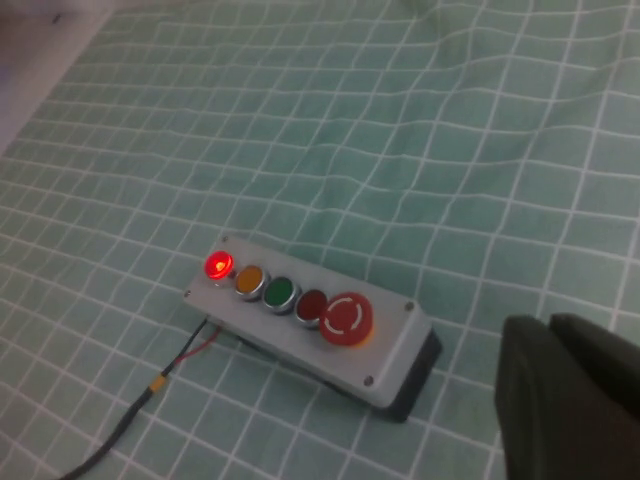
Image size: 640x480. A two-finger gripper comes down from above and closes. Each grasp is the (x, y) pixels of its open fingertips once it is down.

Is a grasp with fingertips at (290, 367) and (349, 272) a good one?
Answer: Yes

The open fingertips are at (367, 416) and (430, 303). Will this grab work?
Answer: No

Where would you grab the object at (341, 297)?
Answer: [[265, 358], [326, 265]]

